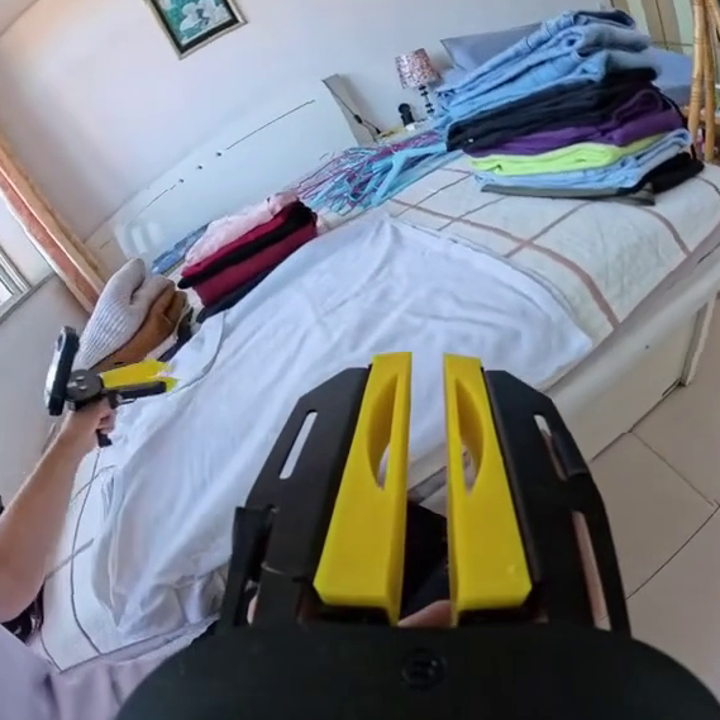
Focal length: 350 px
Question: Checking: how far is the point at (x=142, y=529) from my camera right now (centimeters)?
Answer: 45.6cm

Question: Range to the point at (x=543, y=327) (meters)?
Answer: 0.400m

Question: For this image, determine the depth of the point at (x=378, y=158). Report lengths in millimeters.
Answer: 1169mm

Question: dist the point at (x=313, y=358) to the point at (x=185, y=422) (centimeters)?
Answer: 26.9cm

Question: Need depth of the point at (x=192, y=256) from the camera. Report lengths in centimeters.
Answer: 80.6cm

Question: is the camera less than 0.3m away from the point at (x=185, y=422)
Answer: no

